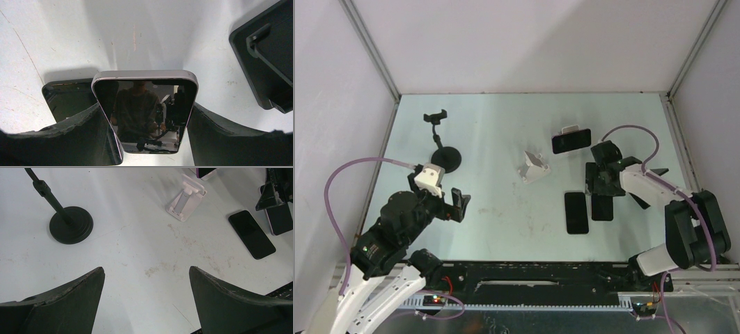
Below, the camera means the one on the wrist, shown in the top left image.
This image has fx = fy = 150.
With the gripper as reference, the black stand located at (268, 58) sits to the right.
